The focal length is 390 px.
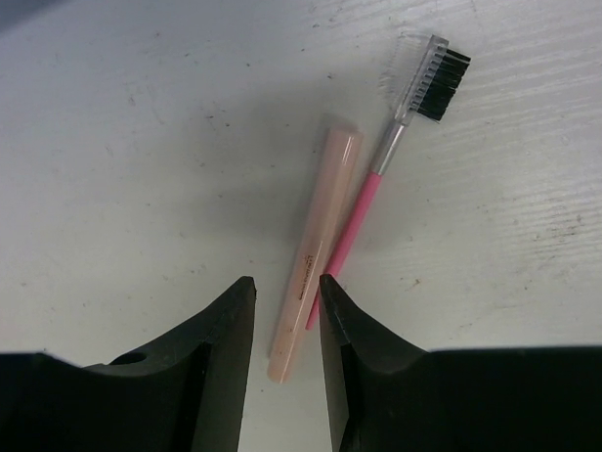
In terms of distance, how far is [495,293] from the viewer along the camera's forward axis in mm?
163

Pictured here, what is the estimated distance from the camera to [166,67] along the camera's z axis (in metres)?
0.150

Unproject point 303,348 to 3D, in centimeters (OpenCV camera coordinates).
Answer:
(0.1, 6.3, 19.6)

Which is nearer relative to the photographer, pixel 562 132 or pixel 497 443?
pixel 497 443

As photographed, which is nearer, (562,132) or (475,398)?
(475,398)

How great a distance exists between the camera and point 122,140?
0.167 m

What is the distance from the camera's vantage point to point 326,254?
0.171m

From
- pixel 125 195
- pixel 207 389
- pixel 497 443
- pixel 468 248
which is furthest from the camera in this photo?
pixel 125 195

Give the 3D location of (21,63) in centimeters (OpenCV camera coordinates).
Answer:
(-11.7, -6.8, 16.0)

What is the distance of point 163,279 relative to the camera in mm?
194

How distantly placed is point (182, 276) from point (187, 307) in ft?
0.062

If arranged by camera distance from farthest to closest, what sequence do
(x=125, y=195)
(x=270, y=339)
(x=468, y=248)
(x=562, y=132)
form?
1. (x=270, y=339)
2. (x=125, y=195)
3. (x=468, y=248)
4. (x=562, y=132)

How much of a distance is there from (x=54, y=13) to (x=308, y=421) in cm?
22.9

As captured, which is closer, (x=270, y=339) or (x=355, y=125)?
(x=355, y=125)

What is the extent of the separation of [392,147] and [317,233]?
0.156 feet

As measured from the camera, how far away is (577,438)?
2.9cm

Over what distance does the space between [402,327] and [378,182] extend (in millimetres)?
72

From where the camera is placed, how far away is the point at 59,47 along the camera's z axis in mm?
155

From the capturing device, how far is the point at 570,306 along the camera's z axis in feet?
0.523

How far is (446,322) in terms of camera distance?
0.570 feet

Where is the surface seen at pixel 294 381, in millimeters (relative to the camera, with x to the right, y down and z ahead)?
(-3, 84, 207)

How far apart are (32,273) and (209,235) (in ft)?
0.373

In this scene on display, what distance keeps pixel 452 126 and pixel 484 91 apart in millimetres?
15
